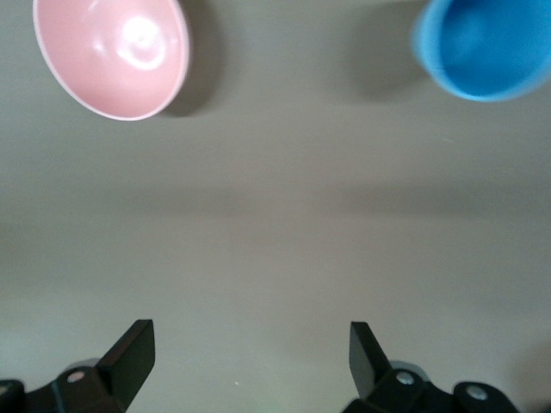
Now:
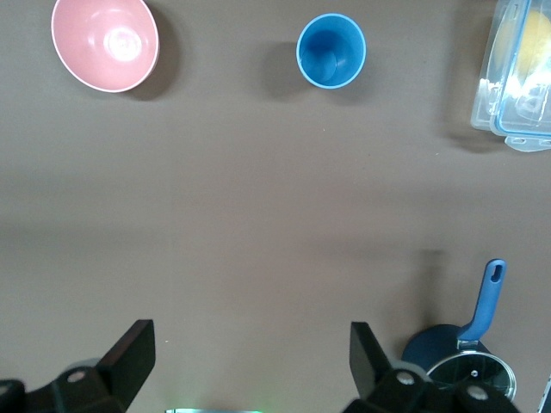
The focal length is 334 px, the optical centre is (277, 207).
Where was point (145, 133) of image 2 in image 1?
[187, 161]
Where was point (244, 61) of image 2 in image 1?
[320, 44]
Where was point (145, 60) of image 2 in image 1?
[174, 64]
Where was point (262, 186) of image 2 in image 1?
[350, 221]
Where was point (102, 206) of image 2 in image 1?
[148, 249]
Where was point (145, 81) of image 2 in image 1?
[179, 90]
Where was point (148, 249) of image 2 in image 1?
[208, 294]
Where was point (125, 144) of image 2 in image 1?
[164, 175]
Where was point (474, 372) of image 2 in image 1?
out of view
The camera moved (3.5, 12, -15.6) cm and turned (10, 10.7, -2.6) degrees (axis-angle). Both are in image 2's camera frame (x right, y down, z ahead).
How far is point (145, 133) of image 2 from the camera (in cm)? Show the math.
Same point in image 1: (187, 161)
Lens distortion: small
Without the rotation = (187, 161) rotated by (-10, -10.7, 2.6) degrees = (118, 213)
Disparity in y = 213 − 133 = 80 px
Pixels from centre = 213 − 207 = 6 px
Depth = (focal length × move down − pixels from centre × move ahead) / disparity = (334 × 12 − 6 × (-15.6)) / 80 = (4008 − (-93.6)) / 80 = 4101.6 / 80 = 51.3 cm
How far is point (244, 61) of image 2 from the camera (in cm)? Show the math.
Same point in image 1: (320, 44)
Lens distortion: small
Without the rotation = (320, 44) rotated by (-10, -10.7, 2.6) degrees = (262, 113)
Disparity in y = 113 − 61 = 52 px
Pixels from centre = 113 − 207 = -94 px
Depth = (focal length × move down − pixels from centre × move ahead) / disparity = (334 × 12 − (-94) × (-15.6)) / 52 = (4008 − 1466.4) / 52 = 2541.6 / 52 = 48.9 cm
